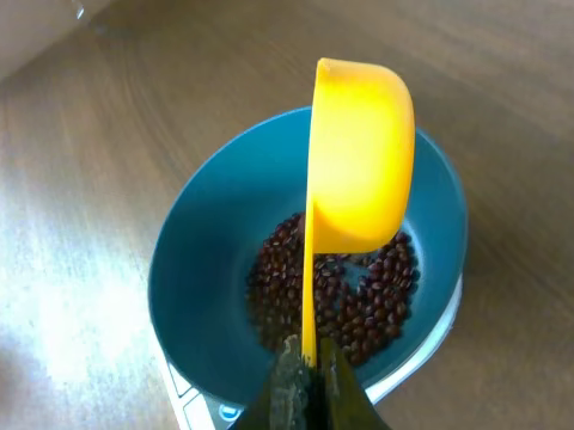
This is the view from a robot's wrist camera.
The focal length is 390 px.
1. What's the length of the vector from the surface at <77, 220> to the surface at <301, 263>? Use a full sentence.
The segment joining the surface at <77, 220> and the surface at <301, 263> has a length of 32.2 centimetres.
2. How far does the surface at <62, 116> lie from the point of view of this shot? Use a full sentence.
The distance from the camera to the surface at <62, 116> is 61.6 centimetres.
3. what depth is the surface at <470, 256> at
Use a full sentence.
From the look of it, the surface at <470, 256> is 25.5 centimetres from the camera.
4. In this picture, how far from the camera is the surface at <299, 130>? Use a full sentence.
The surface at <299, 130> appears at a camera distance of 24.5 centimetres.
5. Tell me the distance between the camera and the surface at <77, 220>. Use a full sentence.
From the lens, the surface at <77, 220> is about 45.8 centimetres away.
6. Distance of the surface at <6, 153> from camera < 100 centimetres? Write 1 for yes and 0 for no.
1
